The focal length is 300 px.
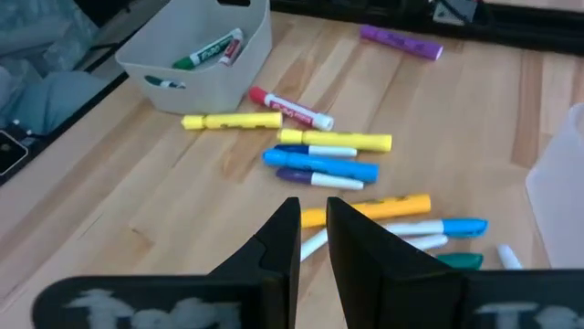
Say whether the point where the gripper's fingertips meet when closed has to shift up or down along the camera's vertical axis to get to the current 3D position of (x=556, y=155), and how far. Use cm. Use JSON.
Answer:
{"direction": "up", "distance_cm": 2.5}

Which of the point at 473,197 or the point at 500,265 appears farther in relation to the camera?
the point at 473,197

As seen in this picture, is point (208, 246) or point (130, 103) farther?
point (130, 103)

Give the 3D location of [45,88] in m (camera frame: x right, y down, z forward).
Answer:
(-0.552, -0.170, 0.666)

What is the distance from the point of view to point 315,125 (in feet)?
1.12

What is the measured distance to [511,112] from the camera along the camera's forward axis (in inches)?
12.95

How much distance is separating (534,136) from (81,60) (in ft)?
9.58

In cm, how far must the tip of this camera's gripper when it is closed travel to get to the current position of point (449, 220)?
19.5

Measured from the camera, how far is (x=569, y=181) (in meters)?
0.22

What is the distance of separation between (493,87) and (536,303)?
39.9cm

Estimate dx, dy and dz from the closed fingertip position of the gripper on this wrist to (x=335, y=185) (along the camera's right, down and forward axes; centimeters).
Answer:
(3.4, 0.3, 18.5)

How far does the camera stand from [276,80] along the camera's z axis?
0.41 metres

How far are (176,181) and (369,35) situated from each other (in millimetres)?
336

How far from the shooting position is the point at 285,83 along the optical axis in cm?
40.5

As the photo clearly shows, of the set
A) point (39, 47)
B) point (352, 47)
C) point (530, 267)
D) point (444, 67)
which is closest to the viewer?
point (530, 267)

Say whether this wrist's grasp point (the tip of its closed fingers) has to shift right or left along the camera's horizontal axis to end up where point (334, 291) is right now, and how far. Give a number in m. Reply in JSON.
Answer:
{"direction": "right", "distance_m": 0.026}

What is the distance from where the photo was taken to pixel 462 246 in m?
0.25

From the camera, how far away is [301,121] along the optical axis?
0.35 m

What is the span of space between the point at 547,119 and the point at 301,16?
1.239ft

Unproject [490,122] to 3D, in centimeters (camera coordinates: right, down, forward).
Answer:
(22.0, -4.5, 32.4)

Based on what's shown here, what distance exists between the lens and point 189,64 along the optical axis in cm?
43.6

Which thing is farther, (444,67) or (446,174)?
(444,67)

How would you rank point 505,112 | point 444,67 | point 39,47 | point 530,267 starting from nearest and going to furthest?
point 530,267 < point 505,112 < point 444,67 < point 39,47

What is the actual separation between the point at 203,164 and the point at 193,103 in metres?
0.08

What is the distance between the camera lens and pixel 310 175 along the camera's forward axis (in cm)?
30.0

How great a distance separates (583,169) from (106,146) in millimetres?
471

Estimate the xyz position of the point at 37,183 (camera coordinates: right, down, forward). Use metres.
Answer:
(-0.301, 0.023, 0.352)
